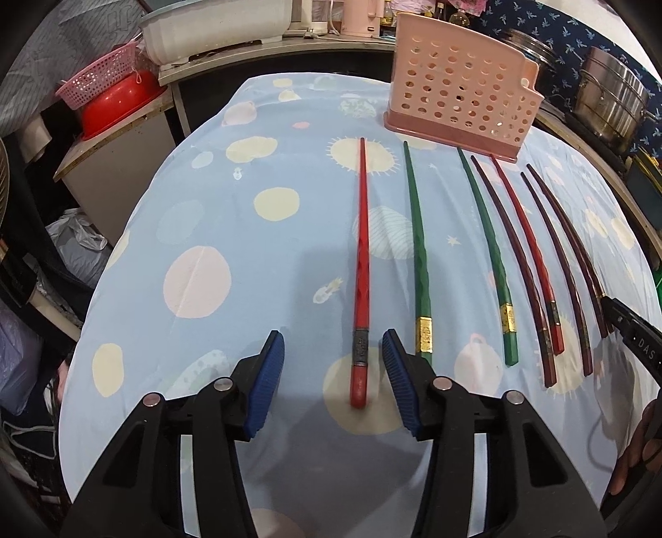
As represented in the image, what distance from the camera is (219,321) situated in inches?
5.03

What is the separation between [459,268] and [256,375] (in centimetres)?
13.9

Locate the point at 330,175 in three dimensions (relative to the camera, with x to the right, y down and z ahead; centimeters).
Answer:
(-0.1, -7.8, 20.2)

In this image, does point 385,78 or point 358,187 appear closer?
point 358,187

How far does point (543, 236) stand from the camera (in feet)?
0.587

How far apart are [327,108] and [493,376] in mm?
335

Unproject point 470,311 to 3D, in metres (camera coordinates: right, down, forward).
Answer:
(0.085, 0.026, 0.139)

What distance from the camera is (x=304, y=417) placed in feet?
0.340

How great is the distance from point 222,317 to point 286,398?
0.184 ft

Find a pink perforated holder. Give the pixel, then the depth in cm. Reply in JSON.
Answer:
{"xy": [460, 96], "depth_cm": 20.6}

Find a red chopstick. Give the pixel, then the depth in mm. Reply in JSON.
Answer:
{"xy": [360, 265], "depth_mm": 153}

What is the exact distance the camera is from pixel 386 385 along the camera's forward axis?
115mm

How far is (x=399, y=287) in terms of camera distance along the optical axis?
0.483 ft

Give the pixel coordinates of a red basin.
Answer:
(111, 107)

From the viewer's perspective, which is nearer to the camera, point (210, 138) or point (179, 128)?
point (210, 138)

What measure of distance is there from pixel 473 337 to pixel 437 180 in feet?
0.476

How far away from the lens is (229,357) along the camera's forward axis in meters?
0.117

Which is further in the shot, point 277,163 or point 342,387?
point 277,163

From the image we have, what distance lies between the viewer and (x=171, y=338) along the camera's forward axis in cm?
11.8

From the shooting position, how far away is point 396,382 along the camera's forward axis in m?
0.095
